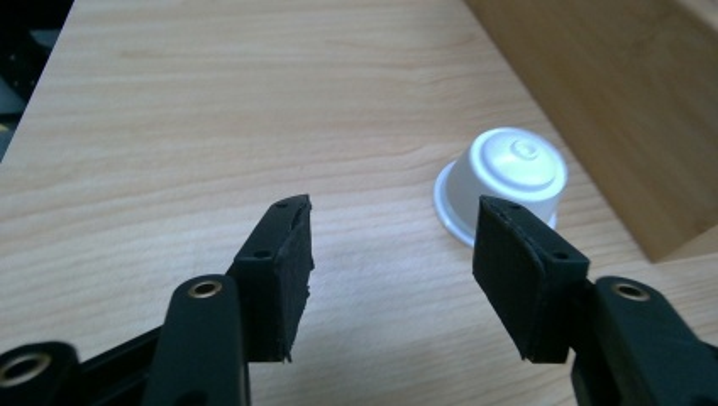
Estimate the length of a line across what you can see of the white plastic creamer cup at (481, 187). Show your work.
Real size ≈ 5.3 cm
Edges: (433, 198), (565, 168)
Apparent size = √((565 − 433)² + (198 − 168)²) = 135 px
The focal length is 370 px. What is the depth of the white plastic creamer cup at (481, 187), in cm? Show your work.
Distance = focal length × real size ÷ apparent size = 370 × 5.3 ÷ 135 = 14.5 cm
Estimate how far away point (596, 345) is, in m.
0.063
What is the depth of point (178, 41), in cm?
21.9
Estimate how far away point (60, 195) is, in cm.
15.4
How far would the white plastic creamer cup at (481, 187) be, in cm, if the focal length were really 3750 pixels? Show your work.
Distance = focal length × real size ÷ apparent size = 3750 × 5.3 ÷ 135 = 147.2 cm
